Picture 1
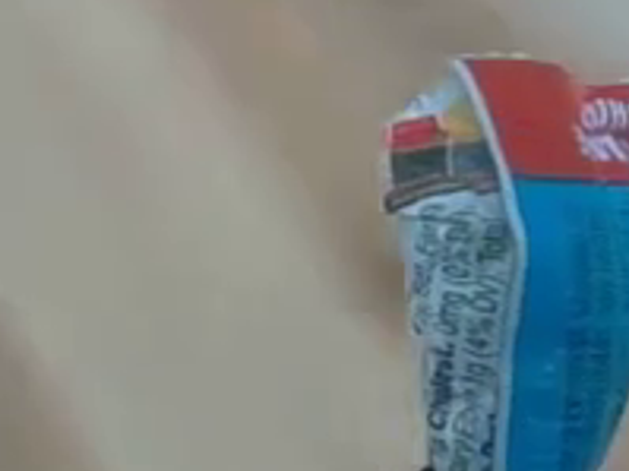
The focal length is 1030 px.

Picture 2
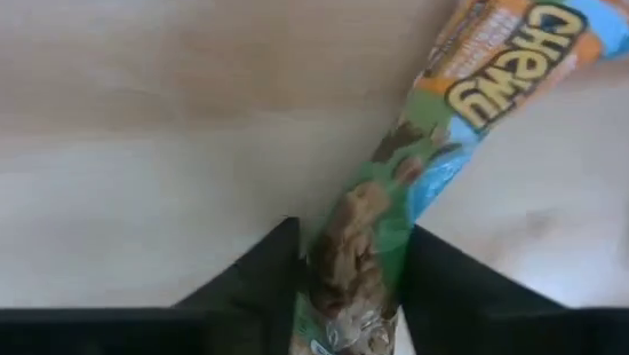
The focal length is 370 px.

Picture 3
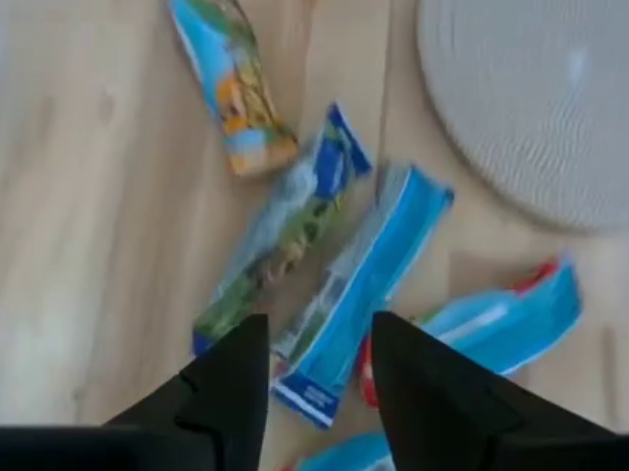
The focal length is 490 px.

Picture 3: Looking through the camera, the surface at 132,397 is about 0.201 metres away.
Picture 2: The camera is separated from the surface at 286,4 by 0.092 metres.
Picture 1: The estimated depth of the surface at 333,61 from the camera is 0.270 metres.
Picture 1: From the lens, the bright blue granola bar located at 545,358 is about 0.075 metres away.
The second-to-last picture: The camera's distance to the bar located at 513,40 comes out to 0.079 metres.
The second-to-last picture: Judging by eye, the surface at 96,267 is 0.104 metres from the camera.
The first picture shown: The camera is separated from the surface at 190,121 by 0.284 metres.
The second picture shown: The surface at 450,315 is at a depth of 0.068 metres.
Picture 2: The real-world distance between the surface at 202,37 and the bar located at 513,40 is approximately 0.071 metres.
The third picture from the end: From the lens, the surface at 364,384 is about 0.257 metres away.
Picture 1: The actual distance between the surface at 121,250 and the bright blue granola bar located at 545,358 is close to 0.223 metres.
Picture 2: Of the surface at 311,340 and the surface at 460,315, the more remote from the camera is the surface at 311,340.
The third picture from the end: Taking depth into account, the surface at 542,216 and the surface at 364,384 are 0.186 metres apart.
